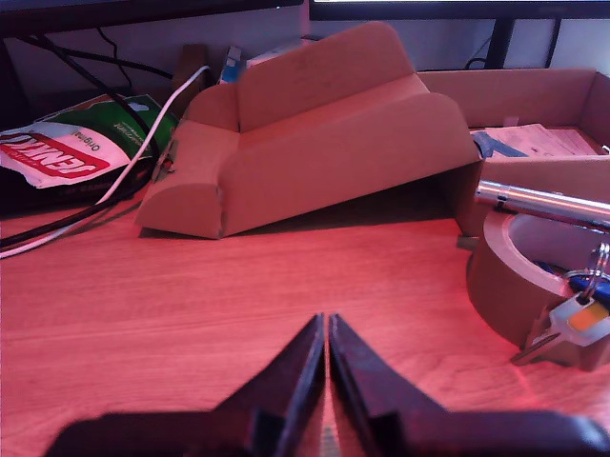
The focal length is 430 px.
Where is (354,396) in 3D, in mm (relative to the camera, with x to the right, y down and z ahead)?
(8, 32, 86)

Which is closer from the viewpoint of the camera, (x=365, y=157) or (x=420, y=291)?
(x=420, y=291)

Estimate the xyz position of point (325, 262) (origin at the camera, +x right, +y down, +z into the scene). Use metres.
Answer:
(0.007, 0.017, 0.291)

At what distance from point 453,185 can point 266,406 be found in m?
0.280

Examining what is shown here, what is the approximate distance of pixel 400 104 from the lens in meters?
0.282

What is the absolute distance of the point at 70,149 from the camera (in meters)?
0.360

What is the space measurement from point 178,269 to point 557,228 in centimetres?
23.4

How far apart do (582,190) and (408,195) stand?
0.397 ft

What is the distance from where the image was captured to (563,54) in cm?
58.0

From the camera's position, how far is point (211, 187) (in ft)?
0.993

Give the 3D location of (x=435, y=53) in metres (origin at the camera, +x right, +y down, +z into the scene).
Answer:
(0.166, -0.257, 0.604)

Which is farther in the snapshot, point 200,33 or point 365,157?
point 200,33

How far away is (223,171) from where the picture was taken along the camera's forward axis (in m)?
0.314

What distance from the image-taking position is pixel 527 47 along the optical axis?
0.575 metres

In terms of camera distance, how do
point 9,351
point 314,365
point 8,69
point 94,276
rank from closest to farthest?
point 314,365, point 9,351, point 94,276, point 8,69

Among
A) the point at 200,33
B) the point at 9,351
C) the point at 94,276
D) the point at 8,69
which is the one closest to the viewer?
the point at 9,351

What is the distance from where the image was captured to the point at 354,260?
0.292 m

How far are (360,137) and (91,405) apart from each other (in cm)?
22.3

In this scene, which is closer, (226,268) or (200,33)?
(226,268)

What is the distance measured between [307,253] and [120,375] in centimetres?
13.4

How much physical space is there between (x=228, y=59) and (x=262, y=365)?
0.339 meters

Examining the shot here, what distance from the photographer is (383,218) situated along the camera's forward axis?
1.066 ft

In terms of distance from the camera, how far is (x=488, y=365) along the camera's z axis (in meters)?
0.230
